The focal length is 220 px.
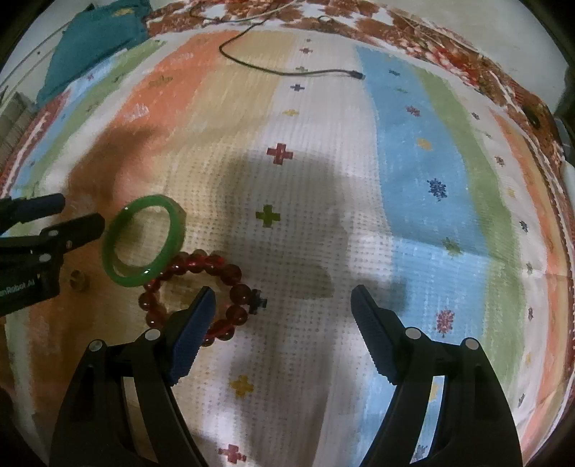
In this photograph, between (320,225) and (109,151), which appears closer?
(320,225)

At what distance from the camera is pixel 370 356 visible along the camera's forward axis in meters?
0.116

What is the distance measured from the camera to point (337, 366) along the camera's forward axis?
0.114m

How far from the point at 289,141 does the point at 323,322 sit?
0.138 meters

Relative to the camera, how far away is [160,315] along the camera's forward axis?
0.396 feet

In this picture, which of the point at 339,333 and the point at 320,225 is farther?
the point at 320,225

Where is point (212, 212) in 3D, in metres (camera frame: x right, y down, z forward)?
(-0.051, -0.016, 0.146)

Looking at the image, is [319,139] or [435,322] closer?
[435,322]

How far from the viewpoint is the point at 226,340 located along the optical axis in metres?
0.119

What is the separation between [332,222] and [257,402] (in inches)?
4.94

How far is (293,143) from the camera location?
17.0 centimetres

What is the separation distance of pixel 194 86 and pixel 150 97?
0.061 m

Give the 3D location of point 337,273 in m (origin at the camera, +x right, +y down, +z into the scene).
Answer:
(0.031, 0.023, 0.132)

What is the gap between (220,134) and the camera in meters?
0.172

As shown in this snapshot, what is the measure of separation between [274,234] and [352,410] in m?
0.128

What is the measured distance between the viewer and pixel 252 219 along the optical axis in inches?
5.71

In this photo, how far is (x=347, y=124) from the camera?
18.4 centimetres
